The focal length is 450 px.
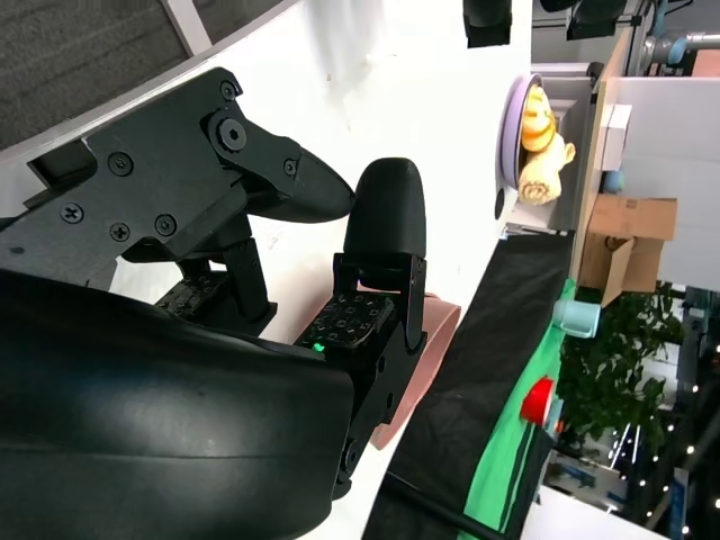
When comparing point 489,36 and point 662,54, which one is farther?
point 662,54

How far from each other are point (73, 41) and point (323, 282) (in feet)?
2.44

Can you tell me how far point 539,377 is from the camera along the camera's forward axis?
0.91 meters

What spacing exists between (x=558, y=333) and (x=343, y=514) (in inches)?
27.58

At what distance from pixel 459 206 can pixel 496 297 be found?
0.44m

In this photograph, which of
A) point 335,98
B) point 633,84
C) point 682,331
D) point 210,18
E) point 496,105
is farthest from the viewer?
point 682,331

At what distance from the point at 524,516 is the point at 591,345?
2628 millimetres

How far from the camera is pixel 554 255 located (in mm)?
1023

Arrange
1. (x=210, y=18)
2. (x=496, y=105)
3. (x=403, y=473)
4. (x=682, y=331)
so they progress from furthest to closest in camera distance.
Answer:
(x=682, y=331), (x=210, y=18), (x=403, y=473), (x=496, y=105)

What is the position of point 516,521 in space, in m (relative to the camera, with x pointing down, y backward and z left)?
(0.666, -1.177, -0.412)

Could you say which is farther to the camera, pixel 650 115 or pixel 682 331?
pixel 682 331

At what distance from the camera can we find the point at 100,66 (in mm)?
812

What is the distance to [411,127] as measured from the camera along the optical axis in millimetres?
443

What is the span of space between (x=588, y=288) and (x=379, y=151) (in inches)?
74.86

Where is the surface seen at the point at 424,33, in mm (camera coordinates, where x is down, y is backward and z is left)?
(-235, -430, -60)

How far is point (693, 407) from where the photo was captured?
4913 mm

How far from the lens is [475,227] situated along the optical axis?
0.69 m

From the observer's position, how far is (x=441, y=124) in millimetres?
501

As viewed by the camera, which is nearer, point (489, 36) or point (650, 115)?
point (489, 36)

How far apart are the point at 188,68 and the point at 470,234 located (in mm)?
520

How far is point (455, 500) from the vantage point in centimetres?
76.9

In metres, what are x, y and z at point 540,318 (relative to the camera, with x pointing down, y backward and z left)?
(0.097, -0.943, -0.378)

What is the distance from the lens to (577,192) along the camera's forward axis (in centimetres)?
166.0
